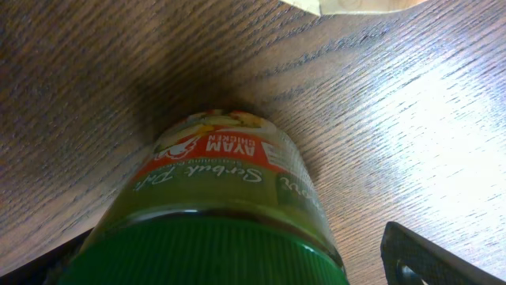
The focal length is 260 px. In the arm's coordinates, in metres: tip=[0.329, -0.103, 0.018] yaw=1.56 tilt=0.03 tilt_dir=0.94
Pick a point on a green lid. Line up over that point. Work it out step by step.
Green lid: at (183, 249)
Spot straight below the gripper: (249, 190)
Error right in the image ~ -0.011 m
Error up in the image ~ 0.038 m, after correcting for the viewing angle (in raw pixels, the point is below the landing spot)
Image right, in the arm's axes = (cos(yaw), sin(yaw)) = (cos(1.56), sin(1.56)) = (0.011, 1.000)
Image up, in the arm's axes = (-sin(yaw), cos(yaw)) = (-1.000, 0.011)
Move = error right * image right + error up * image up = -0.011 * (0.011, 1.000) + 0.038 * (-1.000, 0.011) = (-0.038, -0.011) m
Goal = tip + move = (0.329, -0.103) + (-0.038, -0.011) = (0.291, -0.114) m
Distance to move = sqrt((-0.038)**2 + (-0.011)**2) = 0.040 m
Lined up before moving (within 0.02 m)? 0.040 >= 0.02, so no
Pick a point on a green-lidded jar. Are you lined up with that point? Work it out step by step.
Green-lidded jar: at (213, 220)
Spot straight below the gripper: (249, 190)
Error right in the image ~ -0.006 m
Error up in the image ~ 0.040 m, after correcting for the viewing angle (in raw pixels, the point is below the landing spot)
Image right, in the arm's axes = (cos(yaw), sin(yaw)) = (cos(1.56), sin(1.56)) = (0.011, 1.000)
Image up, in the arm's axes = (-sin(yaw), cos(yaw)) = (-1.000, 0.011)
Move = error right * image right + error up * image up = -0.006 * (0.011, 1.000) + 0.040 * (-1.000, 0.011) = (-0.040, -0.006) m
Goal = tip + move = (0.329, -0.103) + (-0.040, -0.006) = (0.289, -0.109) m
Distance to move = sqrt((-0.040)**2 + (-0.006)**2) = 0.040 m
Lined up (within 0.02 m)? 0.040 >= 0.02, so no
